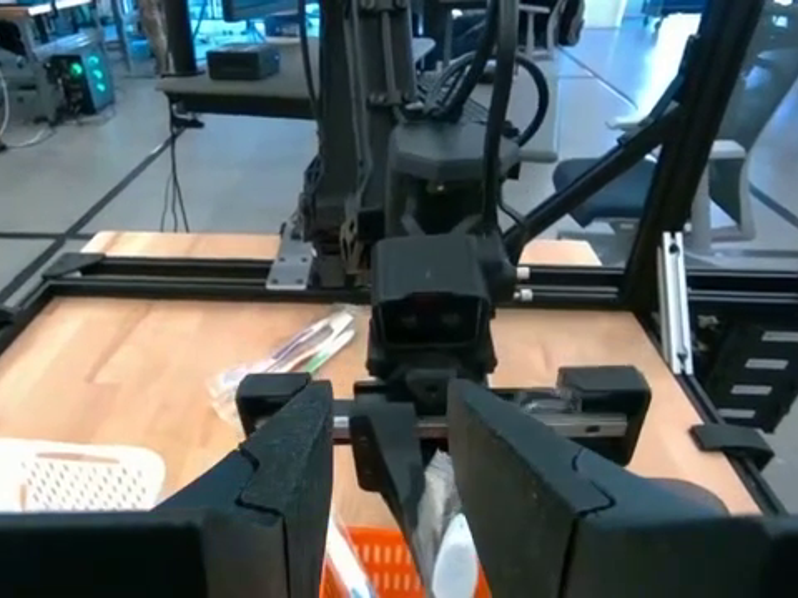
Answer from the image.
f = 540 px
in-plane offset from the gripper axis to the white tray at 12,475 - 24.5 centimetres to the left, 19.2 centimetres down.
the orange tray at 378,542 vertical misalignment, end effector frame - 20.5 centimetres down.
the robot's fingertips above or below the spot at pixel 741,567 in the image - Above.
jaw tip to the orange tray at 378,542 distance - 26.9 centimetres.
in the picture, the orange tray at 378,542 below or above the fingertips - Below.
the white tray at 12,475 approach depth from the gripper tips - 22.2 centimetres.
